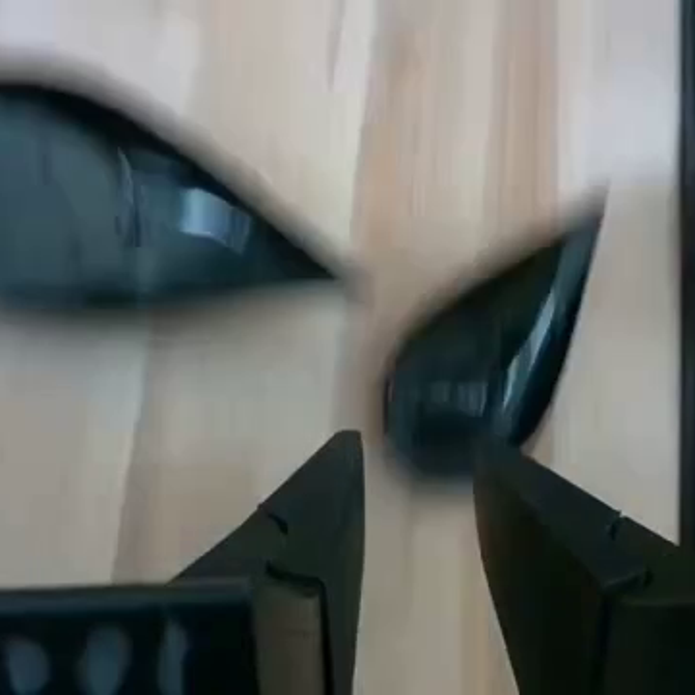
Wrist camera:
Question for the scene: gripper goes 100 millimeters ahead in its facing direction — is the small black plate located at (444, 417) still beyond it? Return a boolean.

False

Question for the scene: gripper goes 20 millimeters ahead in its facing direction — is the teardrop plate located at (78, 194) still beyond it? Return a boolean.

True

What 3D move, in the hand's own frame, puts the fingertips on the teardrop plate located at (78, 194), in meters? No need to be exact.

Move the gripper 0.07 meters left, 0.04 meters up and 0.04 meters forward.

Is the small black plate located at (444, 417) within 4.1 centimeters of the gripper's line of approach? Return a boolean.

True

